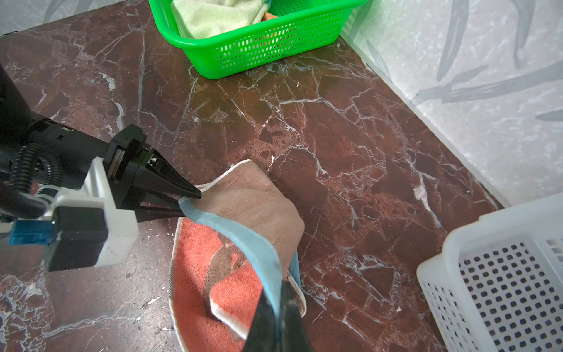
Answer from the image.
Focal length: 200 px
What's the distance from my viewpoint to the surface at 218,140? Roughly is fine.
34 centimetres

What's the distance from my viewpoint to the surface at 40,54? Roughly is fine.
40 centimetres

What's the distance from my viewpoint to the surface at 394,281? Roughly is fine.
27 centimetres

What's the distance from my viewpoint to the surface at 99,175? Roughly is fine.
17 centimetres

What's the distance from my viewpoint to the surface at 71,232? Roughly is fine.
12 centimetres

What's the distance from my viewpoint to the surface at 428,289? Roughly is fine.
24 centimetres

